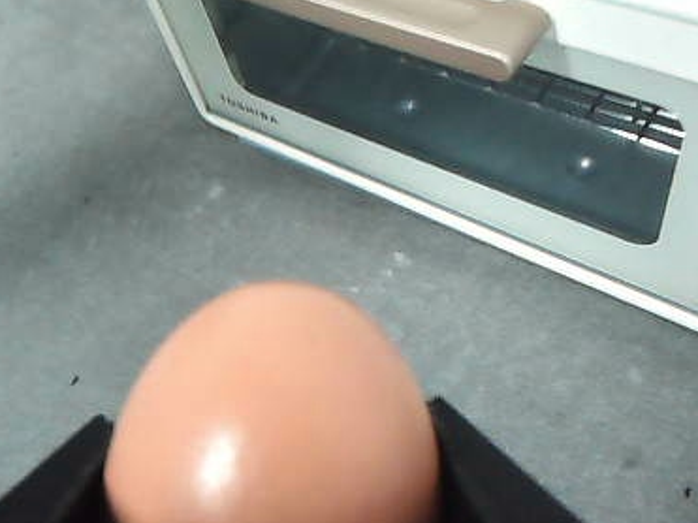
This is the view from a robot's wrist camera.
Point to the reddish-brown egg. Answer 'NOT_FOUND' if you can't see it.
=> <271, 471>
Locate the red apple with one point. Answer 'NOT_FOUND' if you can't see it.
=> NOT_FOUND
